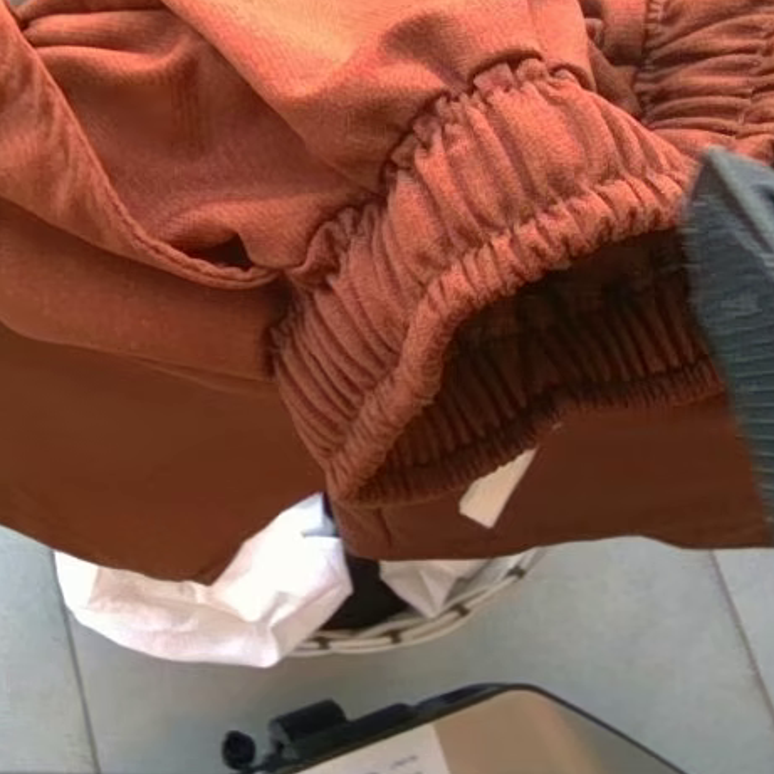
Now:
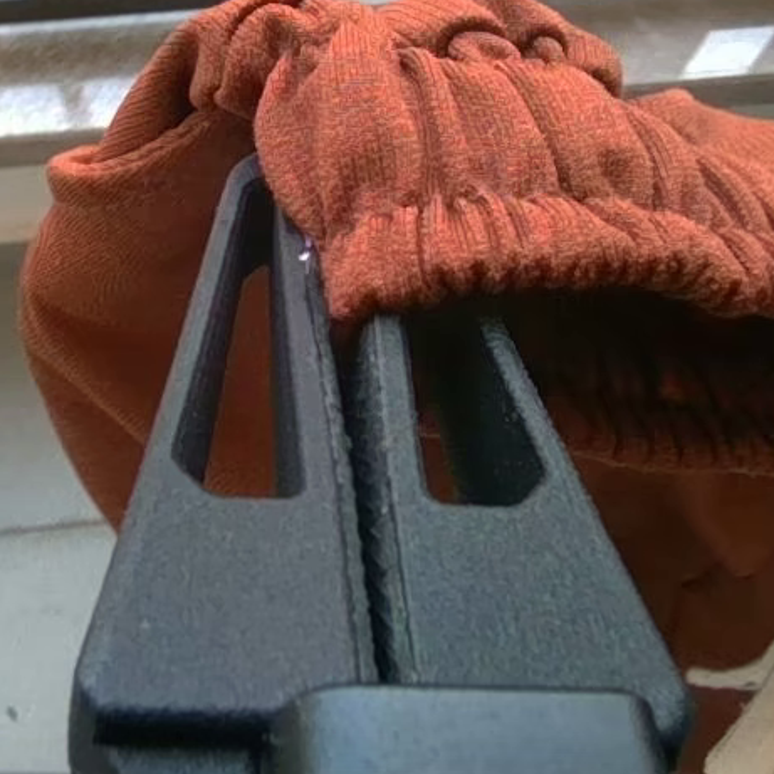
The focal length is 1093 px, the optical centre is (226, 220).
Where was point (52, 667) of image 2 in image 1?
out of view
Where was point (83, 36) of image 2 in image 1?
out of view
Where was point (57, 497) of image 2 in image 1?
out of view
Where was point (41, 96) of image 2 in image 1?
out of view
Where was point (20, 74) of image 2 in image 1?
out of view
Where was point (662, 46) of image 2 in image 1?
out of view
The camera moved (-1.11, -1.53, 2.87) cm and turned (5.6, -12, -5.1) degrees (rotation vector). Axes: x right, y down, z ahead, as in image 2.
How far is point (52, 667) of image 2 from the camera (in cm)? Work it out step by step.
Match in image 1: out of view, so can't triangulate
Estimated depth ≈ 95.1 cm
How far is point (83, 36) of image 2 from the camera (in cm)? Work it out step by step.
Match in image 1: out of view, so can't triangulate
Estimated depth ≈ 87.0 cm
